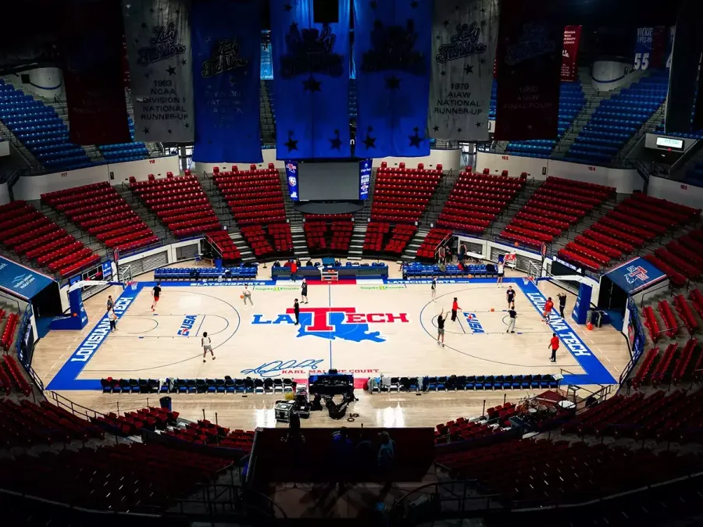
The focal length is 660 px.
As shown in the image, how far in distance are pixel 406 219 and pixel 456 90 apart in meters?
18.1

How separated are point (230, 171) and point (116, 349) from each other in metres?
15.4

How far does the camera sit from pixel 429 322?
24.4 m

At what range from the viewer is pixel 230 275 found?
29122 mm

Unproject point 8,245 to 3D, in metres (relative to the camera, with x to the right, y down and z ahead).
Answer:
(-13.41, -0.70, 25.22)

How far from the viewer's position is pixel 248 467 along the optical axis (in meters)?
11.0

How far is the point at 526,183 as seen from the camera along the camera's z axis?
3359 cm

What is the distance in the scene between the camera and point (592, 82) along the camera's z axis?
37.0 m

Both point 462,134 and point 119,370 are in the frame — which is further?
point 119,370

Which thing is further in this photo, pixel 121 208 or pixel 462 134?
pixel 121 208

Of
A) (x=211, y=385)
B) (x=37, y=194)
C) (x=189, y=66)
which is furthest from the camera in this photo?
(x=37, y=194)

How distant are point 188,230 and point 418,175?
499 inches

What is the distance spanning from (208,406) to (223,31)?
396 inches

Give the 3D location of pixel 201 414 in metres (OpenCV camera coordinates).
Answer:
(-4.16, 4.19, 18.02)

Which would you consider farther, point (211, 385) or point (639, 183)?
point (639, 183)

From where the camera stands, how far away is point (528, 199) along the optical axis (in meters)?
32.6

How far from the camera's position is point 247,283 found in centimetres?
2854

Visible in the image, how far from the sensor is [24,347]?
20.7 metres

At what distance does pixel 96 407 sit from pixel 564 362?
14.4 metres

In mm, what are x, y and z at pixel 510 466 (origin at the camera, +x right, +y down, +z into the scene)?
(3049, 3902, 12715)

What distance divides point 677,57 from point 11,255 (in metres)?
23.2

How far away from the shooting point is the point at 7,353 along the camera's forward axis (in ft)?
62.5

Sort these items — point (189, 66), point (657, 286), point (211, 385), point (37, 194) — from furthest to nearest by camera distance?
point (37, 194) → point (657, 286) → point (211, 385) → point (189, 66)
